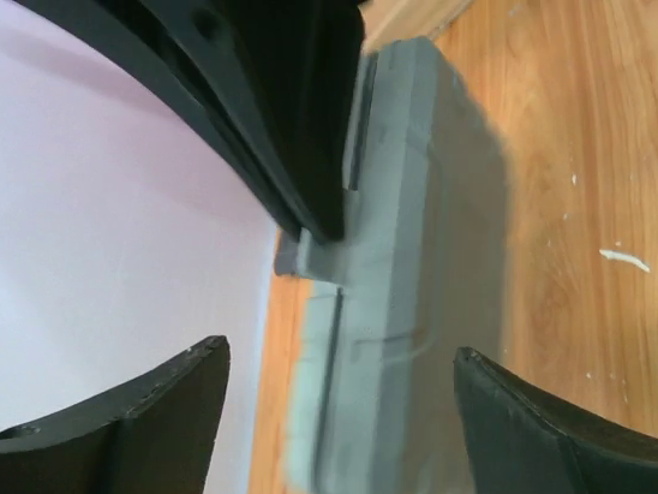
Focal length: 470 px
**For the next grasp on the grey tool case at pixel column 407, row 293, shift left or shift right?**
Right

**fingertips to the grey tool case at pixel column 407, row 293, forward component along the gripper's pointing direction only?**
2.5 cm

